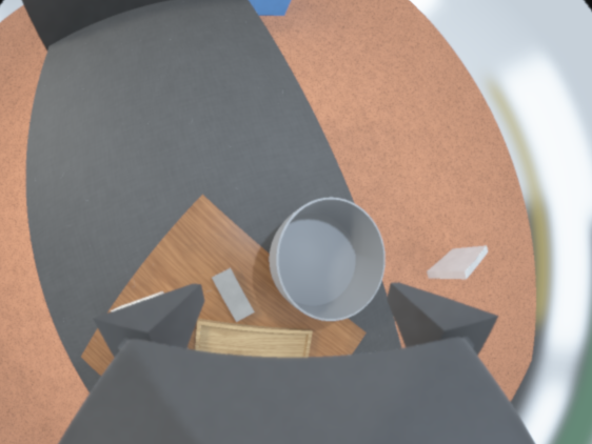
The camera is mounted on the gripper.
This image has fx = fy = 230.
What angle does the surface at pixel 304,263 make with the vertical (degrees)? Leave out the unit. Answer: 90
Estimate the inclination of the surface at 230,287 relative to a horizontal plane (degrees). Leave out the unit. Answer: 0
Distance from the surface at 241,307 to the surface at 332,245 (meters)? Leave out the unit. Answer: 0.149
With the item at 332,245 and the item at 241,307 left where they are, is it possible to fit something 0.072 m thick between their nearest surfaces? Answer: No.
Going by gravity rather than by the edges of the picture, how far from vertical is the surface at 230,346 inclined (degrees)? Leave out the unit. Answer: 90
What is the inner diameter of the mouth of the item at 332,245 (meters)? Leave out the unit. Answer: 0.138
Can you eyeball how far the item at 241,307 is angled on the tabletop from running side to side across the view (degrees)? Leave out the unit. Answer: 62
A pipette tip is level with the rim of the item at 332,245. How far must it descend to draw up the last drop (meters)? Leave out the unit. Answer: 0.058
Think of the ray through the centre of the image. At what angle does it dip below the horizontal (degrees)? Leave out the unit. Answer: 69
